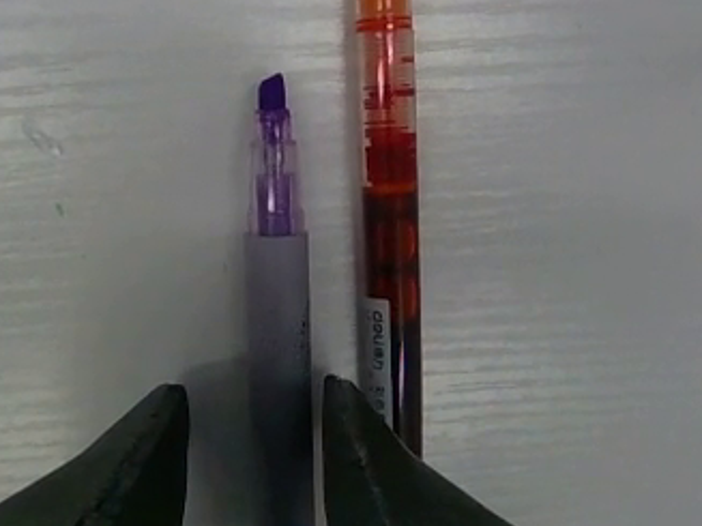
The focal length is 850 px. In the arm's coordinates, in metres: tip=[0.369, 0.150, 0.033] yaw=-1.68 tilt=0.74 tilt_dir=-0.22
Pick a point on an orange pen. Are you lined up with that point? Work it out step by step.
Orange pen: at (391, 299)
Where the gripper would land if it went straight down: (253, 403)
Offset right in the image ≈ 0.023 m
Offset up in the image ≈ 0.018 m
Image right, in the arm's axes = (cos(yaw), sin(yaw)) = (cos(-1.68), sin(-1.68)) = (-0.109, -0.994)
Image up, in the arm's axes = (-sin(yaw), cos(yaw)) = (0.994, -0.109)
Move = offset right * image right + offset up * image up = 0.023 * (-0.109, -0.994) + 0.018 * (0.994, -0.109) = (0.015, -0.025) m
New position = tip + move = (0.369, 0.150) + (0.015, -0.025) = (0.384, 0.125) m
Length of the move = sqrt(0.015^2 + (-0.025)^2) = 0.029 m
Lined up (within 0.02 m)? 0.029 >= 0.02, so no
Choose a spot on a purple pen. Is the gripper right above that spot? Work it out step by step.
Purple pen: at (275, 243)
Where the gripper would land if it went straight down: (253, 403)
Offset right in the image ≈ 0.004 m
Offset up in the image ≈ 0.028 m
Image right, in the arm's axes = (cos(yaw), sin(yaw)) = (cos(-1.68), sin(-1.68)) = (-0.109, -0.994)
Image up, in the arm's axes = (-sin(yaw), cos(yaw)) = (0.994, -0.109)
Move = offset right * image right + offset up * image up = 0.004 * (-0.109, -0.994) + 0.028 * (0.994, -0.109) = (0.027, -0.007) m
New position = tip + move = (0.369, 0.150) + (0.027, -0.007) = (0.396, 0.143) m
Length of the move = sqrt(0.027^2 + (-0.007)^2) = 0.028 m
Lined up (within 0.02 m)? 0.028 >= 0.02, so no
